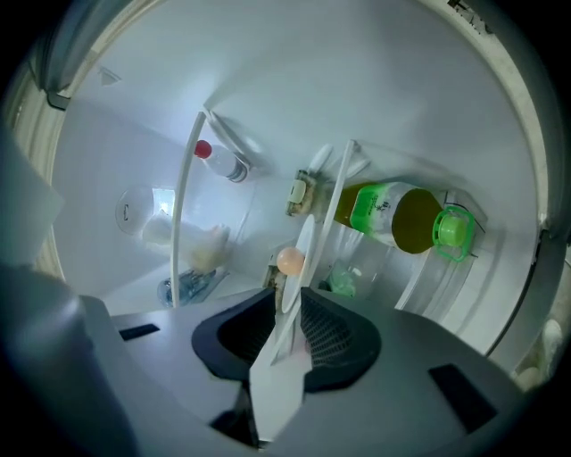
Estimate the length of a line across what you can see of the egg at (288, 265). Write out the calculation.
Actual span ~ 4.3 cm
Endpoints: (285, 275), (295, 248)
Apparent span = sqrt((295 - 285)**2 + (275 - 248)**2) = 29 px
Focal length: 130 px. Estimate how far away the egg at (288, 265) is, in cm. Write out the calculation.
Distance from the camera = focal length * actual span / apparent span = 130 * 4.3 / 29 = 19.3 cm
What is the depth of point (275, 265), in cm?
31.0
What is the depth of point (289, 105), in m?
0.112
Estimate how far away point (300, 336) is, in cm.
28.3
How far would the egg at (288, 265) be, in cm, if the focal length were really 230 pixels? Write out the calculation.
Distance from the camera = focal length * actual span / apparent span = 230 * 4.3 / 29 = 34.1 cm
